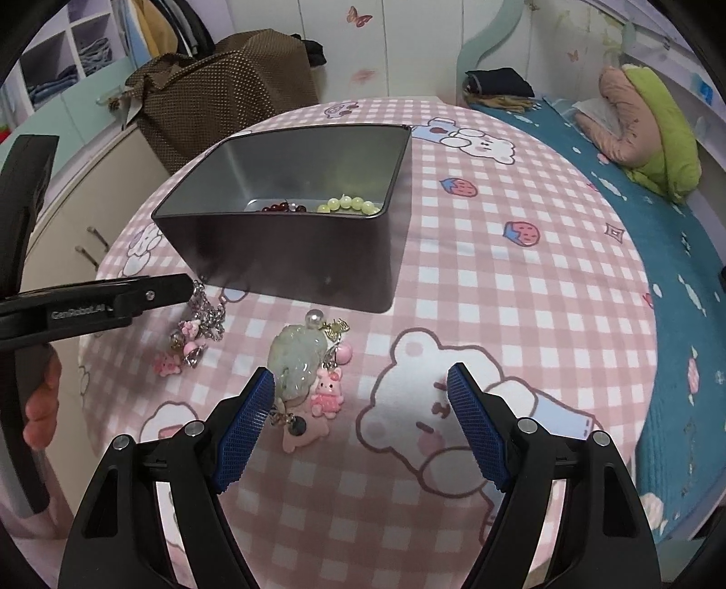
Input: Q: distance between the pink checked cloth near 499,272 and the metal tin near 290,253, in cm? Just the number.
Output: 12.6
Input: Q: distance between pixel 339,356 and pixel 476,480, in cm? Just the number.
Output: 9.4
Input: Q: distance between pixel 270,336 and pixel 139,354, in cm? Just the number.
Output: 11.3
